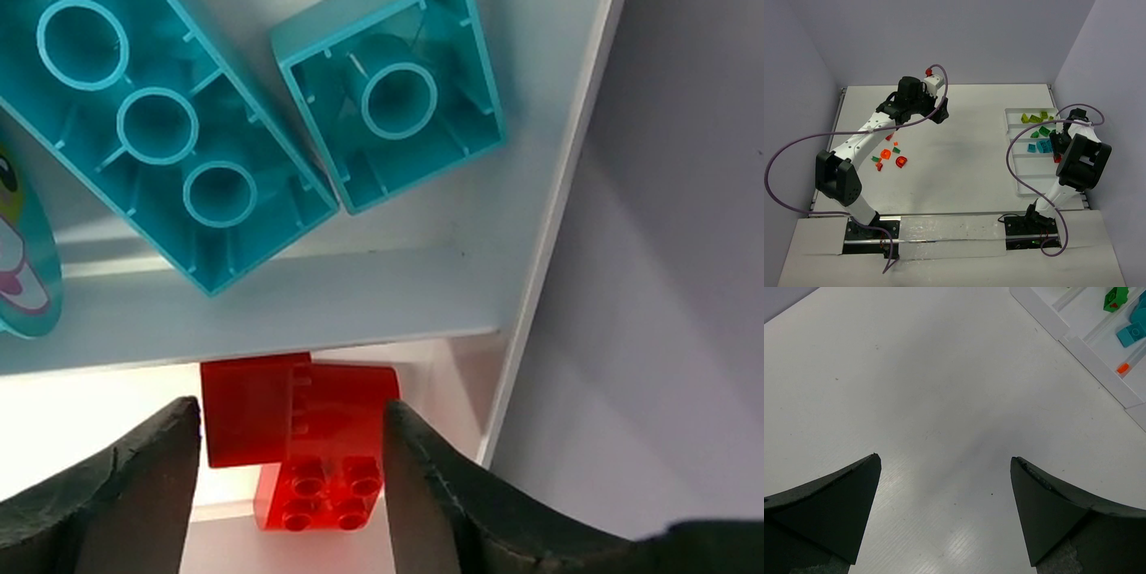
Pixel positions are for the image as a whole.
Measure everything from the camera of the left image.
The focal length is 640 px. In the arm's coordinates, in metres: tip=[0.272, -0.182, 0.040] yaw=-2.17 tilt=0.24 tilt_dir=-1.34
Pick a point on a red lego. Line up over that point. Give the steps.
Red lego: pixel (323, 434)
Going straight down, the gripper lands at: (288, 412)
Gap right in the picture ≈ 0.010 m
Gap up in the picture ≈ -0.018 m
Picture right, in the arm's axes = (cos(yaw), sin(yaw)) = (cos(-2.17), sin(-2.17)) = (-0.564, -0.826)
Picture up, in the arm's axes = (-sin(yaw), cos(yaw)) = (0.826, -0.564)
Move = gap right · picture right + gap up · picture up = 0.010 · (-0.564, -0.826) + (-0.018) · (0.826, -0.564) = (-0.021, 0.002) m
Target = tip + move = (0.272, -0.182) + (-0.021, 0.002) = (0.251, -0.180) m
Distance to move = √((-0.021)² + 0.002²) = 0.021 m
Already lined up (within 0.02 m)? 0.021 ≥ 0.02, so no
